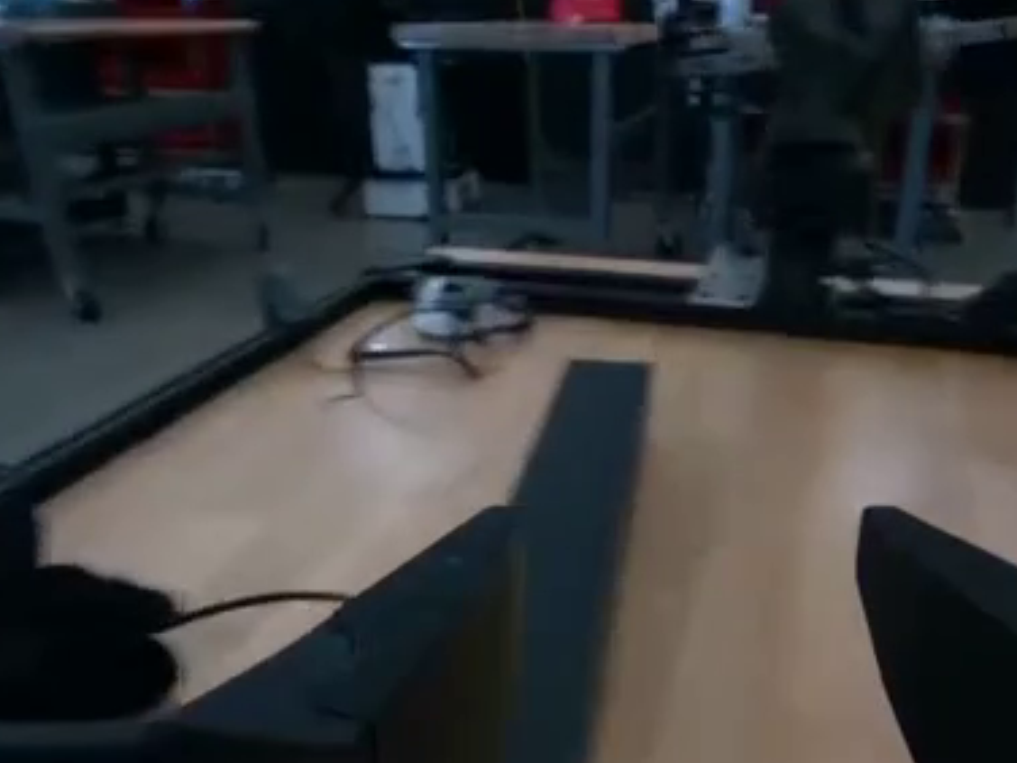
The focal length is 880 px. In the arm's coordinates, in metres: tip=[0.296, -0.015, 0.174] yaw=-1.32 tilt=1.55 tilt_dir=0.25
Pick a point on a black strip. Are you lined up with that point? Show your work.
Black strip: pixel (574, 493)
Where the gripper would land if lowered vertically: below the image
Error right in the image ≈ -0.024 m
Error up in the image ≈ 0.260 m
Image right, in the arm's axes = (cos(yaw), sin(yaw)) = (cos(-1.32), sin(-1.32)) = (0.248, -0.969)
Image up, in the arm's axes = (-sin(yaw), cos(yaw)) = (0.969, 0.248)
Move = error right × image right + error up × image up = -0.024 × (0.248, -0.969) + 0.260 × (0.969, 0.248) = (0.246, 0.088) m
Target = tip + move = (0.296, -0.015) + (0.246, 0.088) = (0.542, 0.073) m
Length of the move = √(0.246² + 0.088²) = 0.261 m
Lined up (within 0.02 m)? 0.261 ≥ 0.02, so no
